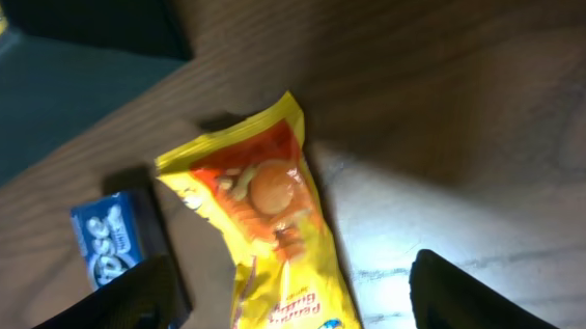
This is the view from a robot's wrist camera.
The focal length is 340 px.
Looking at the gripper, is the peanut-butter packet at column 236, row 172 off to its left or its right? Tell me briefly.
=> Looks like left.
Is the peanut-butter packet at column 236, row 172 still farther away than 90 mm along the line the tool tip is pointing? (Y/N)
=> N
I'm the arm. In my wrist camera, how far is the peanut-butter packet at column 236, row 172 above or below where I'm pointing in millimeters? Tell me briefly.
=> 11 mm up in the tool frame.
